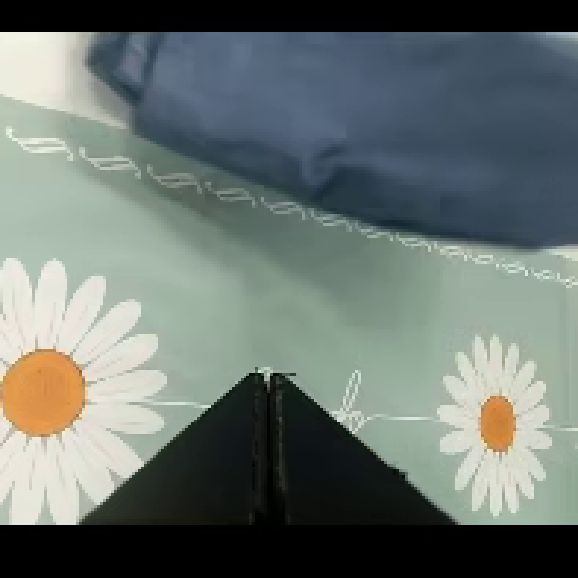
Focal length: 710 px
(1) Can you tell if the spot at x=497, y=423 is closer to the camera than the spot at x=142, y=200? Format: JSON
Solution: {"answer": false}
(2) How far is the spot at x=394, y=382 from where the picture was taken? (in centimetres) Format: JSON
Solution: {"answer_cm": 43.6}
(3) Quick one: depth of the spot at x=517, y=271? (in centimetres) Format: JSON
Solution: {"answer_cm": 52.3}
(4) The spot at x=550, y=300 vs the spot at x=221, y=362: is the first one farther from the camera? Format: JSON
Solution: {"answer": true}
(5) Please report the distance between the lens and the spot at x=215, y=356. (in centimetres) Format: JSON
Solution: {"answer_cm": 36.4}
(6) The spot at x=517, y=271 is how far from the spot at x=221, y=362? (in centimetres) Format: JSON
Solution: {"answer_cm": 26.2}
